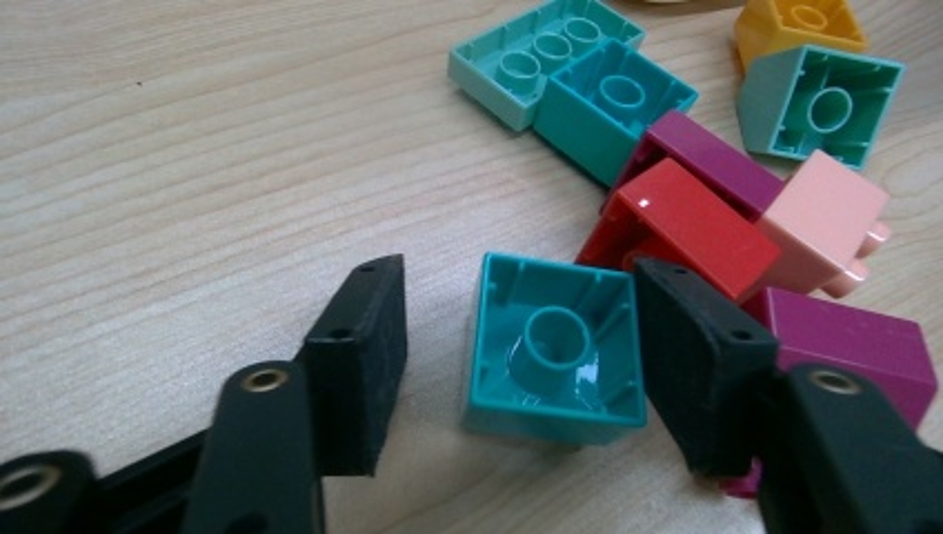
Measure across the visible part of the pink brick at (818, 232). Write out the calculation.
Physical span: about 2.0 cm
Edge pixels: (773, 205), (859, 257)
Span in the image = sqrt((859 - 773)^2 + (257 - 205)^2) = 100 px
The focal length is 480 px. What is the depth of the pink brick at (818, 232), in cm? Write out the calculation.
Depth = focal length * physical span / span in the image = 480 * 2.0 / 100 = 9.6 cm
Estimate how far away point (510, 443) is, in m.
0.103
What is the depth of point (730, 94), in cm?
17.7
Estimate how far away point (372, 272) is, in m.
0.090
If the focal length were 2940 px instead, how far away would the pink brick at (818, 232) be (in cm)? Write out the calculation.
Depth = focal length * physical span / span in the image = 2940 * 2.0 / 100 = 58.8 cm
